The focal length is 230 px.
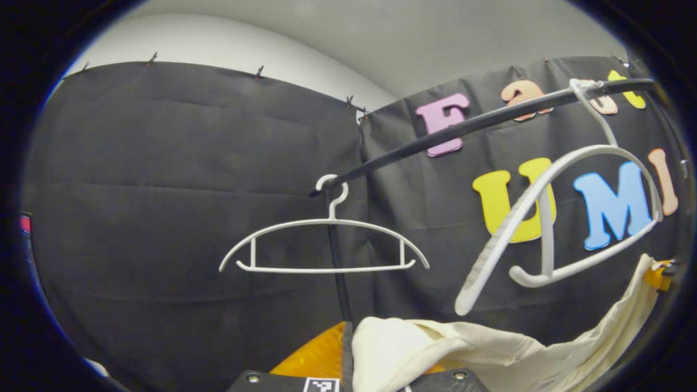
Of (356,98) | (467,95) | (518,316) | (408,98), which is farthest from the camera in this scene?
(356,98)

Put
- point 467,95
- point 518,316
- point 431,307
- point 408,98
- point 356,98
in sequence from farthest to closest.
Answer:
point 356,98
point 408,98
point 467,95
point 431,307
point 518,316

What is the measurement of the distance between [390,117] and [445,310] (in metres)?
1.133

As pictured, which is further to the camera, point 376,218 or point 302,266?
point 376,218

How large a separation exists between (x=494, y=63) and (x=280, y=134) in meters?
2.488

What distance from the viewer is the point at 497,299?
554 mm

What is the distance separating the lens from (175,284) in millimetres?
472

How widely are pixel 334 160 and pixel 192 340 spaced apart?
40.85 inches

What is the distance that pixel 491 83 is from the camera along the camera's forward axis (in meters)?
0.812

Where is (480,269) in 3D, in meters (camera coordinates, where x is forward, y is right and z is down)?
(0.090, 0.064, 0.040)

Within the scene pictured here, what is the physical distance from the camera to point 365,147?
1.262m

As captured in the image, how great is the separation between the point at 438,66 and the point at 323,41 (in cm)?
127.2

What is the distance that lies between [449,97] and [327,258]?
1044 millimetres

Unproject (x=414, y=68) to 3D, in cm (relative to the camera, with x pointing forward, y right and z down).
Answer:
(210.2, 72.4, -164.6)

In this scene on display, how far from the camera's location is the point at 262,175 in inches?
31.13

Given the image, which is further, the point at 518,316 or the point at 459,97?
the point at 459,97

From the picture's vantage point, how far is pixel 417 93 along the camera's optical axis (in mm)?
1133

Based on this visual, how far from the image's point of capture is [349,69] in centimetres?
207.7

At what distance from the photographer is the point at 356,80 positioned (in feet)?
6.770

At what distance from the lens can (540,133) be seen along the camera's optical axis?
61.4 cm

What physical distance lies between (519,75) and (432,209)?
2.941 ft

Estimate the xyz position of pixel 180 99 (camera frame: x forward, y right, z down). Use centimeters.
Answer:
(63.7, -67.2, -45.3)

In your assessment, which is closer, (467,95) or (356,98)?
(467,95)
